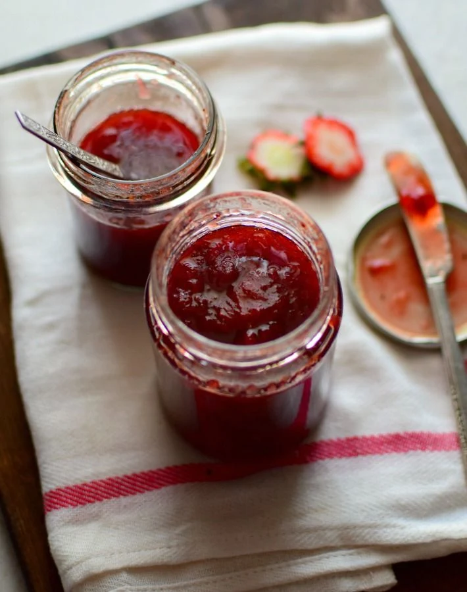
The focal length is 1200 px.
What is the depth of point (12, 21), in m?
0.566
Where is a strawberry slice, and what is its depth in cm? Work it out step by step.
Location: (276, 162)
Endpoints: (249, 147), (308, 177)
Size in the image = √((308 − 249)² + (177 − 147)²) = 66 px
Real size ≈ 2.7 cm
Depth = focal length × real size ÷ size in the image = 1200 × 2.7 ÷ 66 = 49.1 cm
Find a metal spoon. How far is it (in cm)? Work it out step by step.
Location: (68, 147)
Endpoints: (14, 114), (123, 178)
Size in the image = √((123 − 14)² + (178 − 114)²) = 126 px
Real size ≈ 4.4 cm
Depth = focal length × real size ÷ size in the image = 1200 × 4.4 ÷ 126 = 41.9 cm
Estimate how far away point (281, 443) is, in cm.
44.6
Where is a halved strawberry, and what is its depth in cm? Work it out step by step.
Location: (332, 147)
Endpoints: (308, 119), (355, 174)
Size in the image = √((355 − 308)² + (174 − 119)²) = 72 px
Real size ≈ 3.0 cm
Depth = focal length × real size ÷ size in the image = 1200 × 3.0 ÷ 72 = 50.0 cm
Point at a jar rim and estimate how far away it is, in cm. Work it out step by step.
Location: (229, 350)
Endpoints: (152, 256), (325, 333)
Size in the image = √((325 − 152)² + (333 − 256)²) = 189 px
Real size ≈ 6.2 cm
Depth = focal length × real size ÷ size in the image = 1200 × 6.2 ÷ 189 = 39.4 cm
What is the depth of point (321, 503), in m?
0.444
